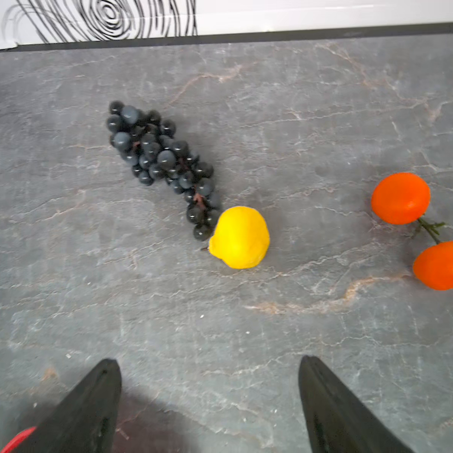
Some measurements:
How far to go forward till I'm level with the yellow lemon? I need it in millimeters. Return JSON.
Answer: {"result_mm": 128}
Please say if the yellow lemon is on the left or right of the tool. Return JSON.
Answer: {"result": "right"}
